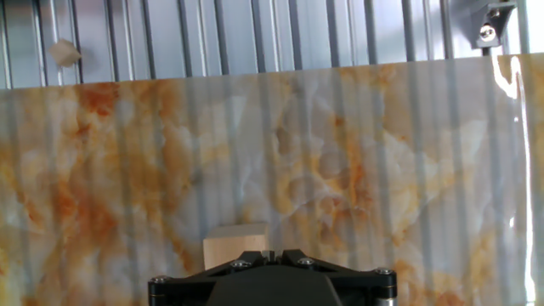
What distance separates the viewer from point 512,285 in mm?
416

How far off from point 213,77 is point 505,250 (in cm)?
36.7

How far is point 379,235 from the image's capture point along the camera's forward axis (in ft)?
1.372

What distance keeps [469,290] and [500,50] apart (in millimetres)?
260

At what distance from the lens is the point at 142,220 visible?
0.425 meters

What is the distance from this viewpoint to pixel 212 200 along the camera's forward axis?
1.387 ft

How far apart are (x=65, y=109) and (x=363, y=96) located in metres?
0.326

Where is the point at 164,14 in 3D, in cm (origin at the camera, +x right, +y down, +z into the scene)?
(-12.1, -15.8, 42.1)

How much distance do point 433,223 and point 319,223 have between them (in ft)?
0.403

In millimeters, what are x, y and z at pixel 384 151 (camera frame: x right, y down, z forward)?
(118, -7, 416)

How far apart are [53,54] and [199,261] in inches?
10.52

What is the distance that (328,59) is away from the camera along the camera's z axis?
16.40 inches

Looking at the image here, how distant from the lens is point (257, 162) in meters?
0.421

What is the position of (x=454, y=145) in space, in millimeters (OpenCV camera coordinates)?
(193, -14, 415)

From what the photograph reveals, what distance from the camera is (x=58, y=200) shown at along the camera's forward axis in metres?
0.426

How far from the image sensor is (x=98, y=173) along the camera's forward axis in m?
0.424

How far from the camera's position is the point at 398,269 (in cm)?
41.8

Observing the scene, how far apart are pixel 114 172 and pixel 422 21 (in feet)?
1.221

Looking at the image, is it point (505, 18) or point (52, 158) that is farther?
point (52, 158)
